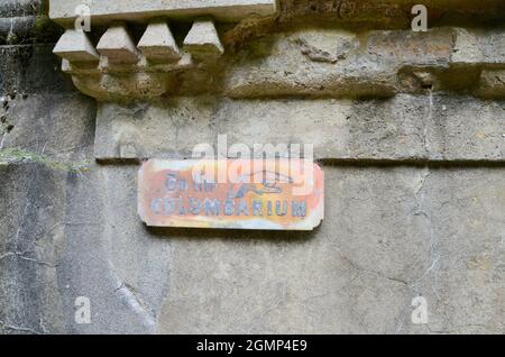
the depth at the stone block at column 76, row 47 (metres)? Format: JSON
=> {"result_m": 1.673}
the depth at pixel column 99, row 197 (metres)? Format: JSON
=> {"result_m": 1.801}
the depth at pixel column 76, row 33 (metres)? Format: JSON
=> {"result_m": 1.692}
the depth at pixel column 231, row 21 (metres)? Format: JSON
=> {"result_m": 1.647}
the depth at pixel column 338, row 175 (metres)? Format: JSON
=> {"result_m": 1.723}
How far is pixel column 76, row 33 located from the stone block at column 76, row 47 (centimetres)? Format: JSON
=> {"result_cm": 4.5}
